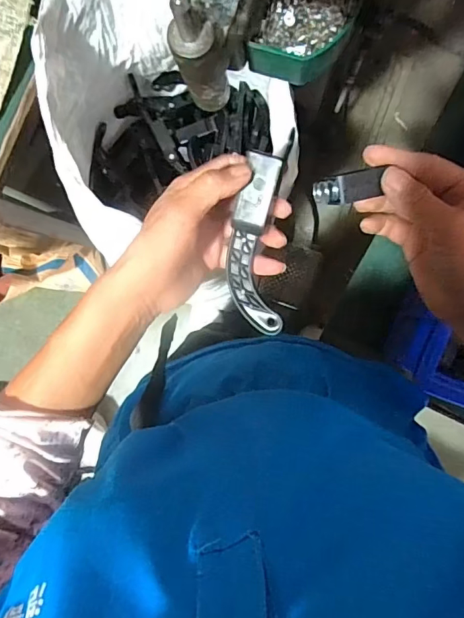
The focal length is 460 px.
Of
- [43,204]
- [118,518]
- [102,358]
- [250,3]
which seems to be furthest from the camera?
[43,204]

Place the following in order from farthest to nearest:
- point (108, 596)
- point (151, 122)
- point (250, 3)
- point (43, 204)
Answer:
1. point (43, 204)
2. point (151, 122)
3. point (250, 3)
4. point (108, 596)

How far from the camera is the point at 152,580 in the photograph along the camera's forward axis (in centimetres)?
18.2

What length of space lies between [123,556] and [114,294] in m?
0.167

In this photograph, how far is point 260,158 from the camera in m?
0.308

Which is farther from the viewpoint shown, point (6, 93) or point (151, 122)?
point (151, 122)

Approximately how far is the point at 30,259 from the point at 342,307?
785 millimetres

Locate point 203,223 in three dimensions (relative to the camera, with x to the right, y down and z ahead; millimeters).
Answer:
(-21, -64, 342)

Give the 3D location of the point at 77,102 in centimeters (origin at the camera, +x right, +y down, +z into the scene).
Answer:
(-20.3, -27.2, 60.2)

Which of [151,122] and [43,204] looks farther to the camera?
[43,204]

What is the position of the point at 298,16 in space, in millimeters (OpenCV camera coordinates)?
(63, -276, 433)

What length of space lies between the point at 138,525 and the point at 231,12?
0.366 metres

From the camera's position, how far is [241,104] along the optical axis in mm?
713

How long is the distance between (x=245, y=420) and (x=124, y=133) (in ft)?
2.019

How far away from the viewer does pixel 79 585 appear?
0.605ft

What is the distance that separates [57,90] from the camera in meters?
0.540

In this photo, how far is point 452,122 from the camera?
522mm

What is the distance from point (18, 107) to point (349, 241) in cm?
41.4

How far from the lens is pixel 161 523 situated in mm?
207

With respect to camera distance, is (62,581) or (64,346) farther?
(64,346)

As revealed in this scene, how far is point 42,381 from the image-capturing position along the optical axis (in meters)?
0.307

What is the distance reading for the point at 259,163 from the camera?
310 millimetres

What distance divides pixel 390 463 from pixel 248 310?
0.161 m
